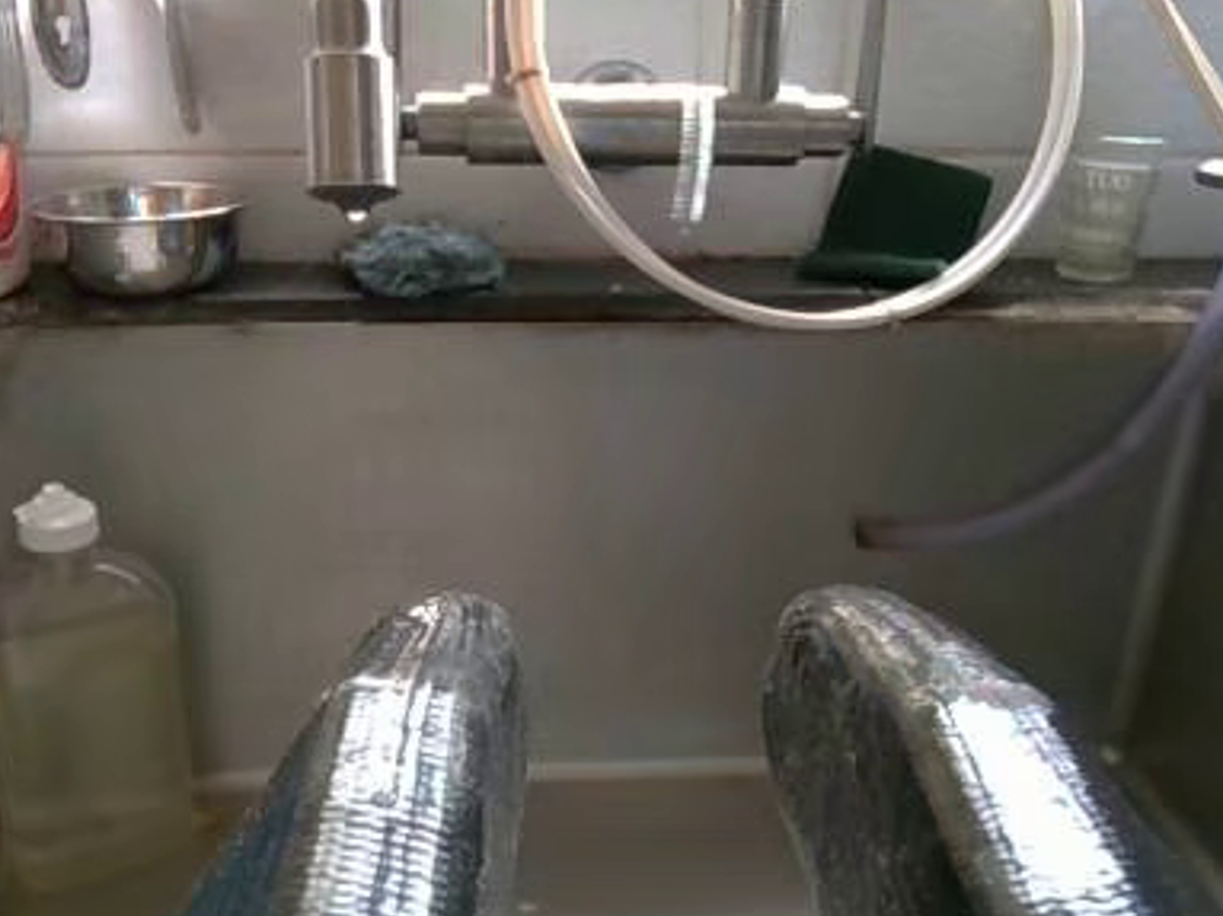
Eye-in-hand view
How far into the scene is the plastic bottle at x=71, y=633, counting from the camera?
48.9 cm
How far into the scene is the small steel bowl, counting from the camera?
49.6 cm
To grasp the small steel bowl, what opening width is needed?
7.0 cm
